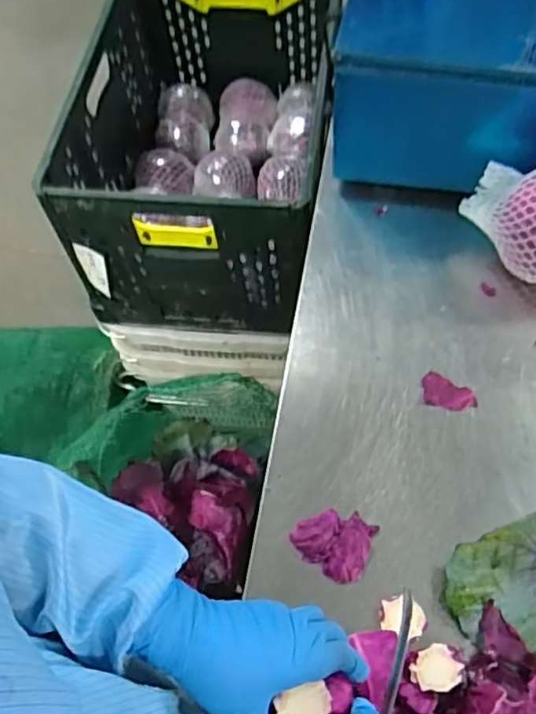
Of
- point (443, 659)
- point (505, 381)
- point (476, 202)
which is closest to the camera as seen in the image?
point (443, 659)

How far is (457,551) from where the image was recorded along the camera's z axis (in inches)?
21.87

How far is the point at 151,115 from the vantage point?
142.8cm

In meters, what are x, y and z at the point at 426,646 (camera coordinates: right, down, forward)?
(0.145, 0.264, 0.520)

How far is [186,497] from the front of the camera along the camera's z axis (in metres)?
0.881

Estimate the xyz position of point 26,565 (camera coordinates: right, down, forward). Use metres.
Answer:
(-0.145, 0.128, 0.370)

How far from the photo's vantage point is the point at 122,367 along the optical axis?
1336mm

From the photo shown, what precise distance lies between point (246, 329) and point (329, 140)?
0.377 metres

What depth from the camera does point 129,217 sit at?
96.4 centimetres

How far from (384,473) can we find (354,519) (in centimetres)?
6.2

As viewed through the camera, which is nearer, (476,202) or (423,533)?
(423,533)

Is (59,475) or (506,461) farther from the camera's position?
(506,461)

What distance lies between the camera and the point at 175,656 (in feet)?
1.256

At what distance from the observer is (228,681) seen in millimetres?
389

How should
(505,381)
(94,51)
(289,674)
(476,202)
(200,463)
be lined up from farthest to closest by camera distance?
(94,51) > (200,463) > (476,202) > (505,381) > (289,674)

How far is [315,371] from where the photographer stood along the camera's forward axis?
71.1 centimetres

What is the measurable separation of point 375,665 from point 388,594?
0.073 metres

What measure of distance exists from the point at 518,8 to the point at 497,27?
1.45 inches

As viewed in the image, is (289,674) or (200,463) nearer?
(289,674)

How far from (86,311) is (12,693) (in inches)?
69.79

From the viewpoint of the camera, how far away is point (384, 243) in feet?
2.659

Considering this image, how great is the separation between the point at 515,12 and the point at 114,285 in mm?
694

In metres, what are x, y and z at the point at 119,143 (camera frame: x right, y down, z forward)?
(-0.272, -0.384, 1.283)
